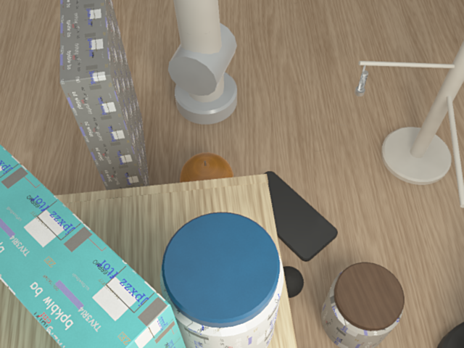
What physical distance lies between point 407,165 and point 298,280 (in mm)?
277

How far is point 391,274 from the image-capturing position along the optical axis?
602 millimetres

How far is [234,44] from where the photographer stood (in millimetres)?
807

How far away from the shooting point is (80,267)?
1.046 feet

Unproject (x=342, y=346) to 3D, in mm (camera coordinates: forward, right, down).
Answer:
(646, 143, 223)

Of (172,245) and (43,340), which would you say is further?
(43,340)

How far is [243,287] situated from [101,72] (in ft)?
0.983

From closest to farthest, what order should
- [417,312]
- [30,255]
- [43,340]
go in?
[30,255] → [43,340] → [417,312]

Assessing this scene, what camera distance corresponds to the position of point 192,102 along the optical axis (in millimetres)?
845

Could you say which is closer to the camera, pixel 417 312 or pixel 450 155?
pixel 417 312

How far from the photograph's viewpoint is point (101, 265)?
31.9cm

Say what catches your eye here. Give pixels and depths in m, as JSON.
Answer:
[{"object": "bolt", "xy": [360, 88], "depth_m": 0.641}, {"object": "jar", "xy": [222, 281], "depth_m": 0.339}]

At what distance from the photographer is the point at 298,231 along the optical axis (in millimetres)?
741

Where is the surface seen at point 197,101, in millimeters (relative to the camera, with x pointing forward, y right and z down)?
(847, -58, -123)

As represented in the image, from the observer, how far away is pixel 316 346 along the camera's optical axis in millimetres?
659

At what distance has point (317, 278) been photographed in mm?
711

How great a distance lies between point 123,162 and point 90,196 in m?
0.128

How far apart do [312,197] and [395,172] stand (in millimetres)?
139
